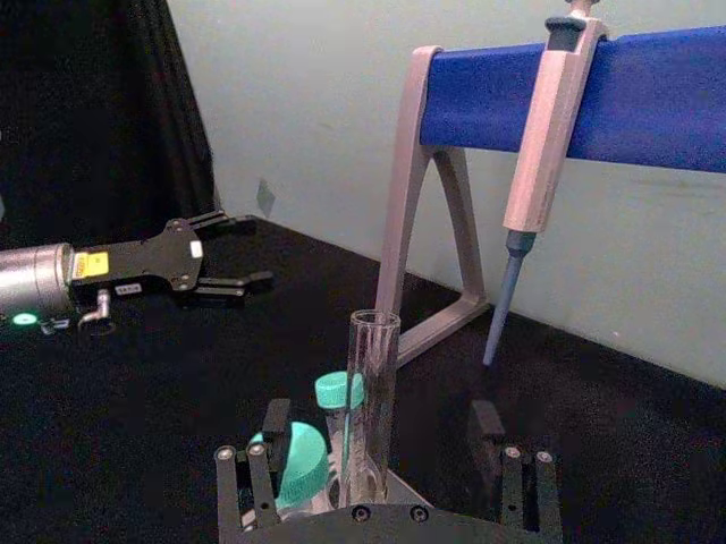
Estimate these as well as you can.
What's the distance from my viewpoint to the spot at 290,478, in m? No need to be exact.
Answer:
0.17 m
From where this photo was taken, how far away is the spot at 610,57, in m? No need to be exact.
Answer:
0.25 m
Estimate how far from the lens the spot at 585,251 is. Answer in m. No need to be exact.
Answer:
0.42 m
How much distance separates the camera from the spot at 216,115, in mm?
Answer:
874 mm
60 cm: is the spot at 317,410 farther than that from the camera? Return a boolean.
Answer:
False
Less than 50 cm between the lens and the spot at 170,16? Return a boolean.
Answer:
False
